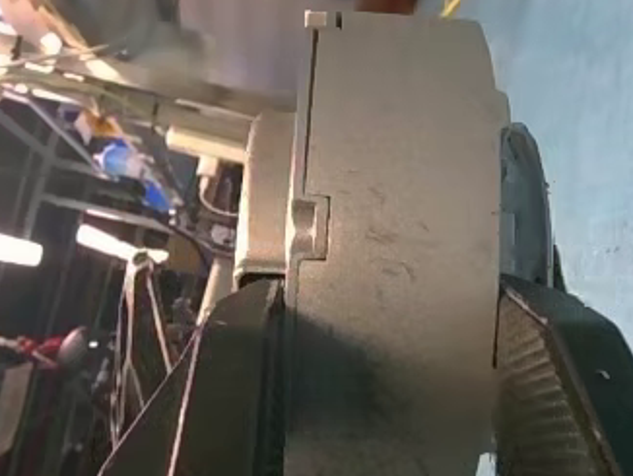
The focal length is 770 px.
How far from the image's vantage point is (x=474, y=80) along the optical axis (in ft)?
0.333

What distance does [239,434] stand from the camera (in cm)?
6.8

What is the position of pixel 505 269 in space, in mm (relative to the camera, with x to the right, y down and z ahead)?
(25, 4, 100)

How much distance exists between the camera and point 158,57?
3.178ft

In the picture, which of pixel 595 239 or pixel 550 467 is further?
pixel 595 239

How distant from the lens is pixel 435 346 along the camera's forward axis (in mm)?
91

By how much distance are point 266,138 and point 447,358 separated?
42 millimetres

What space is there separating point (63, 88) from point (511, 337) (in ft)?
3.121

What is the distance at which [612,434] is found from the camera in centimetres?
6.7

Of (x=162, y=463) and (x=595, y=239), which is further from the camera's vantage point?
(x=595, y=239)

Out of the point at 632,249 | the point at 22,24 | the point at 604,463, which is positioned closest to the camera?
the point at 604,463

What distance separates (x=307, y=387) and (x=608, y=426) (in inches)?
1.44

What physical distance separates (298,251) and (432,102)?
0.027m

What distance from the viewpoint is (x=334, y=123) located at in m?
0.099

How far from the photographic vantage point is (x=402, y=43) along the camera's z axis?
0.344 ft

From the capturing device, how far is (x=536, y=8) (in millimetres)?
485

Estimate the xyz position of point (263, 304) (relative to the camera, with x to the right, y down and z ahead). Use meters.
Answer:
(-0.006, 0.008, 0.088)
